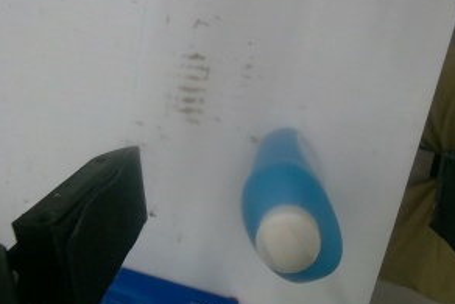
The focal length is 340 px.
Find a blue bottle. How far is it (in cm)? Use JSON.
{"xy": [292, 223], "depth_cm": 16.5}
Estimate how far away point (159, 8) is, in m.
0.344
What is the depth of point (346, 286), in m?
0.369
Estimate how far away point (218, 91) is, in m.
0.351
